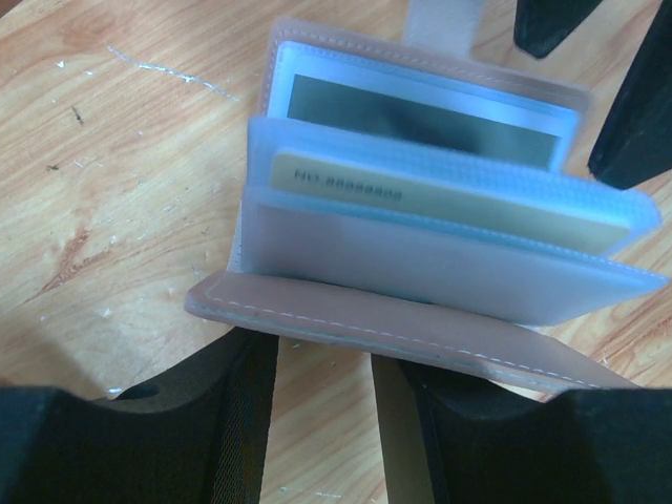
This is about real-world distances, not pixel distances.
[INFO] point x=419, y=405–point x=527, y=250 distance: 0.043 m
[INFO] point x=510, y=408 observed depth: 0.068 m
[INFO] farther object (point x=524, y=419 | point x=396, y=394): point x=396, y=394
[INFO] more remote of point x=657, y=62 and point x=278, y=366: point x=278, y=366
[INFO] measured depth of point x=527, y=250: 0.096 m
[INFO] measured depth of point x=419, y=405: 0.074 m
